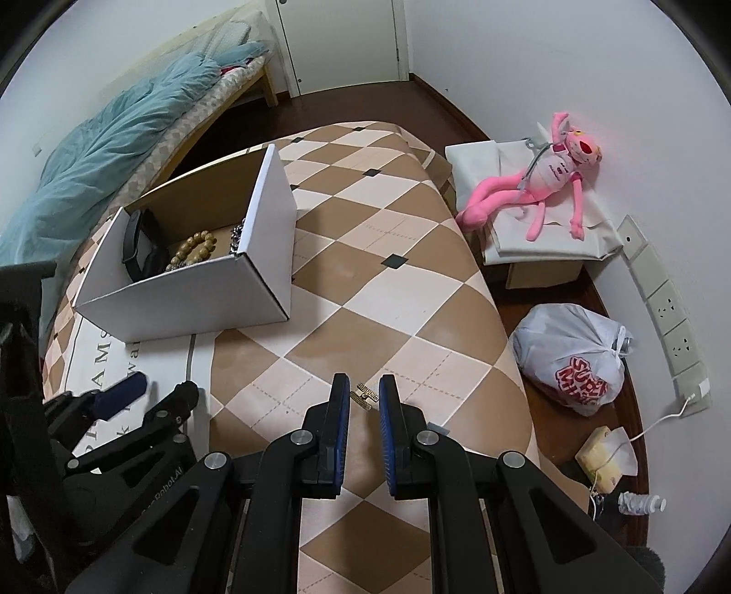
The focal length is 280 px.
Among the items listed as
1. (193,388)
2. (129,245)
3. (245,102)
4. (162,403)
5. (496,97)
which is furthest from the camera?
(245,102)

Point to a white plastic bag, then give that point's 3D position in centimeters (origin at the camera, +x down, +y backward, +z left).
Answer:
(574,357), at (8.6, -41.2, -39.1)

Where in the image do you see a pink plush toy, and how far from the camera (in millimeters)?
(544, 183), 516 millimeters

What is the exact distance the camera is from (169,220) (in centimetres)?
22.2

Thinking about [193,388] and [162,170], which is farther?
[162,170]

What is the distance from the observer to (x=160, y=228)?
0.224m

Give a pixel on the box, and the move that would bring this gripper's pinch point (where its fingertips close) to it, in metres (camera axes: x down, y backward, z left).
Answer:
[192,288], offset (-0.049, -0.011, 0.099)

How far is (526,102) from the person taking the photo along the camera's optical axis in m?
0.590

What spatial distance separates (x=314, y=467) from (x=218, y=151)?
1826mm

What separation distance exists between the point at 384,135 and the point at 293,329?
0.268m

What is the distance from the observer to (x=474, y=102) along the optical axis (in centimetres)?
93.5

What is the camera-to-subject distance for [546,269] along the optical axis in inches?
20.88

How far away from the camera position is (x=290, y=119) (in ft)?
4.639

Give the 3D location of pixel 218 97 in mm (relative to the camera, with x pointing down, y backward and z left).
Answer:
(-875, -789, 593)

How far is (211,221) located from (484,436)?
28.1cm

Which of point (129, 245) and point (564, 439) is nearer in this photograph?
point (129, 245)

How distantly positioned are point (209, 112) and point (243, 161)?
0.956 m

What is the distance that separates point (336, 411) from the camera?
0.286ft

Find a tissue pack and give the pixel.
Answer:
(603, 457)

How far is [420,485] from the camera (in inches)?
2.44

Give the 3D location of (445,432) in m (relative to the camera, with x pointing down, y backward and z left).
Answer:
(0.065, -0.135, -0.043)
